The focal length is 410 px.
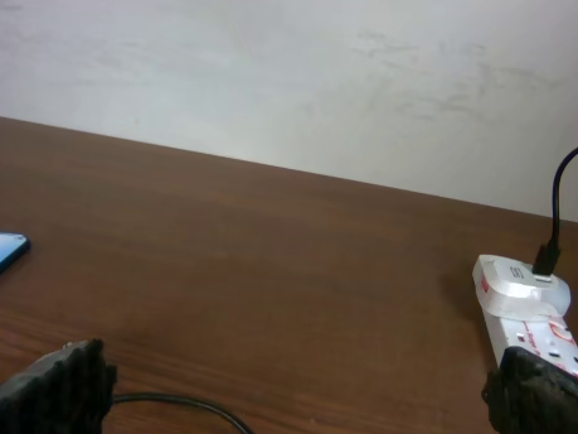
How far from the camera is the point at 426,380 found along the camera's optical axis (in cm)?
31.1

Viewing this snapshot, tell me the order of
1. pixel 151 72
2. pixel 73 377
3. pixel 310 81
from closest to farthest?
pixel 73 377, pixel 310 81, pixel 151 72

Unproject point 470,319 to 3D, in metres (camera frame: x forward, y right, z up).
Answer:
(0.376, 0.170, -0.096)

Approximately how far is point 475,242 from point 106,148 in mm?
546

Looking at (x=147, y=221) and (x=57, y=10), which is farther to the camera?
(x=57, y=10)

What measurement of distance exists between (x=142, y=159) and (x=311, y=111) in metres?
0.258

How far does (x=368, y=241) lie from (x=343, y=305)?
0.406ft

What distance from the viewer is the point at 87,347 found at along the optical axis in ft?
0.292

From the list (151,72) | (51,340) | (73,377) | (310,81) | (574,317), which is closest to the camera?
(73,377)

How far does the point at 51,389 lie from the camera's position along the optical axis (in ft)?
0.249

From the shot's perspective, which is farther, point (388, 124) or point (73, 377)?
point (388, 124)

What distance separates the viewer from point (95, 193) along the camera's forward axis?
50.9 cm

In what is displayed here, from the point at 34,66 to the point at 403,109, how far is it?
56.8cm

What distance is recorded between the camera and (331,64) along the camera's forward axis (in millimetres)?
551

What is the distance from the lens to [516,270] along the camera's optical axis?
349mm

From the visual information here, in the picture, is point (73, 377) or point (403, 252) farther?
point (403, 252)

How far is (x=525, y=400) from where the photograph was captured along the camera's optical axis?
8.1cm

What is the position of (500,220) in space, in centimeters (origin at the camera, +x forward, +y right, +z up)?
(56.6, 30.1, -0.4)

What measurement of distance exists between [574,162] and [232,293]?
0.498m

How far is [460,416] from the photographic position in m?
0.285

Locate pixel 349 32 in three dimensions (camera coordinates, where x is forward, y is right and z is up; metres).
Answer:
(0.527, 0.079, 0.241)

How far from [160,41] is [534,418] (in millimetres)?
628

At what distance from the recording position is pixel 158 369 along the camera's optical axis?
0.970ft
